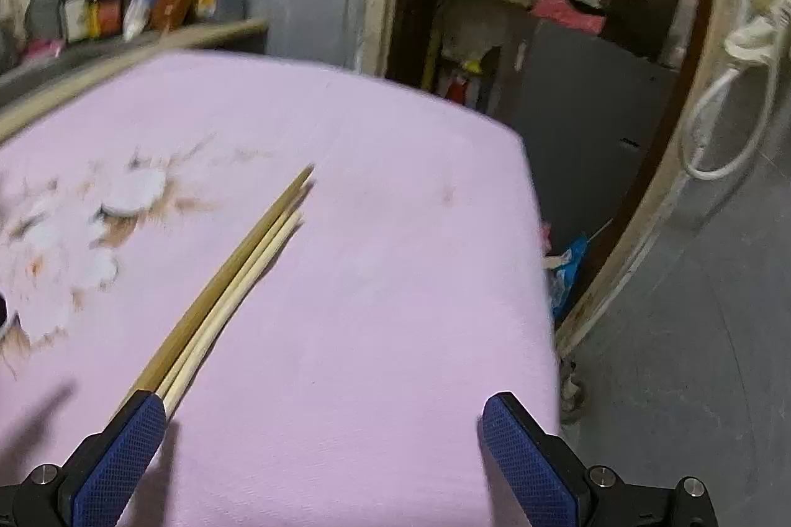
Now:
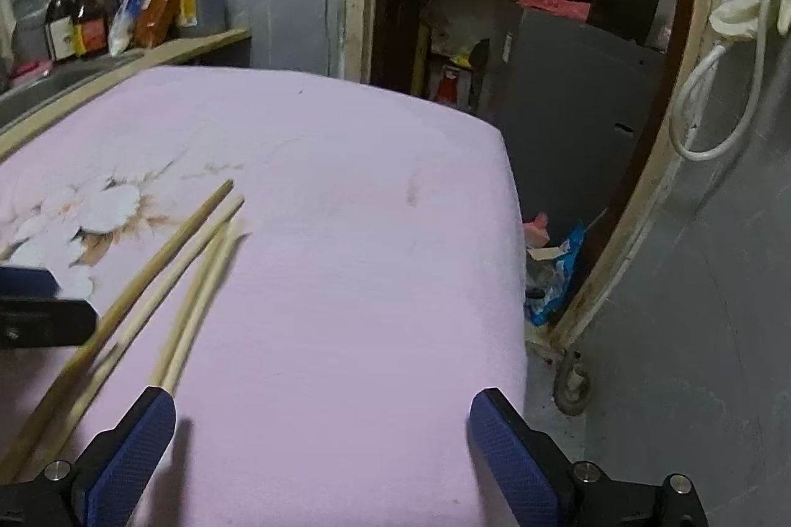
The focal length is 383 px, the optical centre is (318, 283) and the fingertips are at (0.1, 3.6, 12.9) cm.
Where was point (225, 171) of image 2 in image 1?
[255, 157]
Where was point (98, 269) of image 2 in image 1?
[121, 252]
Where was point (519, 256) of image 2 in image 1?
[540, 262]
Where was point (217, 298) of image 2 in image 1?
[252, 290]
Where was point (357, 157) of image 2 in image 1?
[388, 154]
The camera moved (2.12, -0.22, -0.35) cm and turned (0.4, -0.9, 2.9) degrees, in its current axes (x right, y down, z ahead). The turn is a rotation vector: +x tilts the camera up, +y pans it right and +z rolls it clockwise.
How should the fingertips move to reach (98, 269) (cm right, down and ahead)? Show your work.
In image 1: (121, 252)
Lens distortion: too large to triangulate
Depth by eye: about 18.8 cm
Right of the camera: about -12.3 cm
Down from the camera: about -0.8 cm
Offset = (right, down, depth) - fingertips = (-12.3, -0.8, 18.8) - (0.1, 3.6, 12.9) = (-12.4, -4.4, 5.9) cm
If I closed now, would that point be between the fingertips? no
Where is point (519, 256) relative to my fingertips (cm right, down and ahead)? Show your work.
In image 1: (540, 262)
Lens distortion: too large to triangulate
Depth by eye: about 20.9 cm
Right of the camera: about 12.1 cm
Down from the camera: about -1.6 cm
Offset = (right, down, depth) - fingertips = (12.1, -1.6, 20.9) - (0.1, 3.6, 12.9) = (12.0, -5.2, 8.0) cm
If I closed now, would that point be between the fingertips? no
